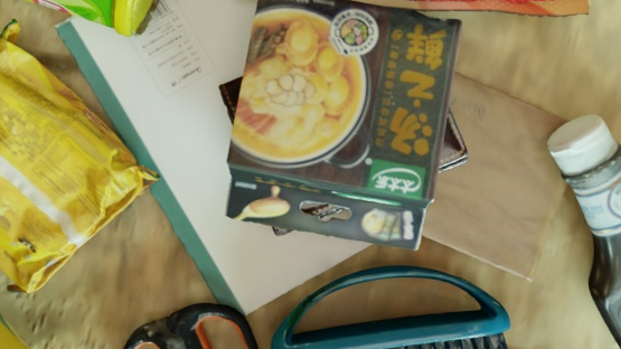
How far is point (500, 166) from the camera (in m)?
0.606
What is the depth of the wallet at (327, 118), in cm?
59.7
